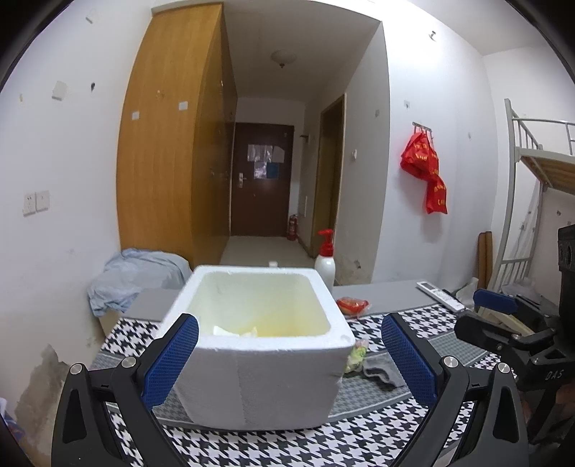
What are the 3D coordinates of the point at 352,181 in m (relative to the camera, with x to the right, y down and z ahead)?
(0.562, -0.619, 1.870)

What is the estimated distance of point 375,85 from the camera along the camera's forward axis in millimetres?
1295

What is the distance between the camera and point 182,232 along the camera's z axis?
4.380 ft

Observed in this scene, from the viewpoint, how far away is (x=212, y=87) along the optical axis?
135.6cm

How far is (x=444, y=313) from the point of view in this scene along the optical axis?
19.26 inches

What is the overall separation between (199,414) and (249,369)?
11.8 cm

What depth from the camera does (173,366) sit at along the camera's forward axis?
0.253ft

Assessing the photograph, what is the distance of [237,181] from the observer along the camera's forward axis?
3.67 metres

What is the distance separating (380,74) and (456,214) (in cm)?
134.5

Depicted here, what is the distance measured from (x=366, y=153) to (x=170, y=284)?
1683mm

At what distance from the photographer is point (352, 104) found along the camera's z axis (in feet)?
5.68

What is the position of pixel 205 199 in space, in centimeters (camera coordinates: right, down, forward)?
(-69.5, -41.3, 170.0)

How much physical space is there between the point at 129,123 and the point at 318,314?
164.6 centimetres

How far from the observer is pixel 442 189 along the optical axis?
1.32 meters

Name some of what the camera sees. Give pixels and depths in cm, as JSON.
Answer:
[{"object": "box", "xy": [259, 345], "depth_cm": 16.8}, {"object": "sock", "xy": [381, 374], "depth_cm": 30.0}]

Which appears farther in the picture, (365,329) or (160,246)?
(160,246)

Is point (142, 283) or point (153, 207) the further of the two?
point (153, 207)

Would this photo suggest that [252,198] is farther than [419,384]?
Yes
